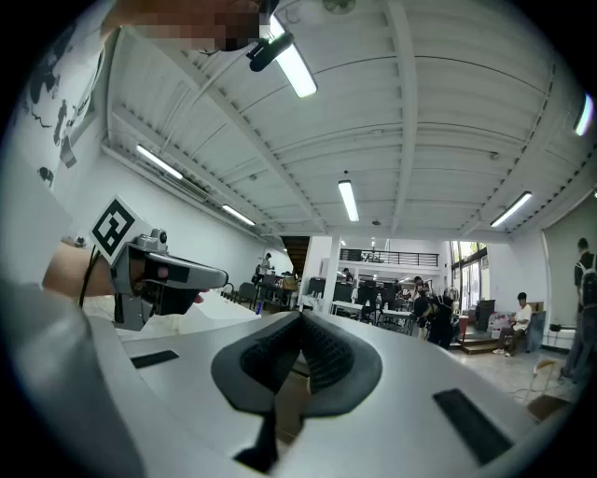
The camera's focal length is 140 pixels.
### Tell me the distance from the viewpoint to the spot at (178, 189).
The spot at (178, 189) sits about 322.6 centimetres away.

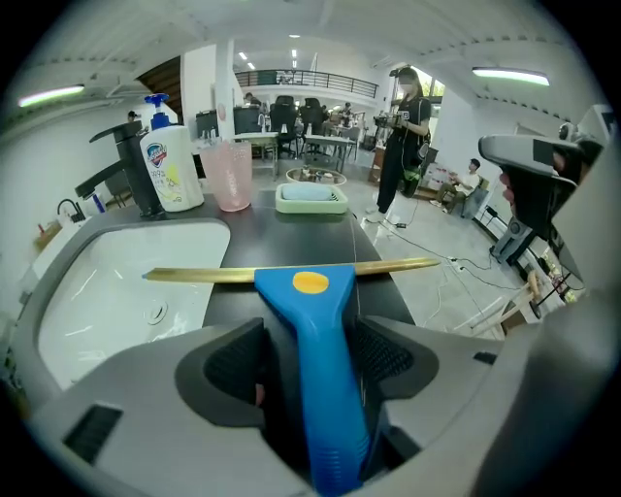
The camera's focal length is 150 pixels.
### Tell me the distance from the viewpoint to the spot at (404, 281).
The spot at (404, 281) sits about 116.8 centimetres away.

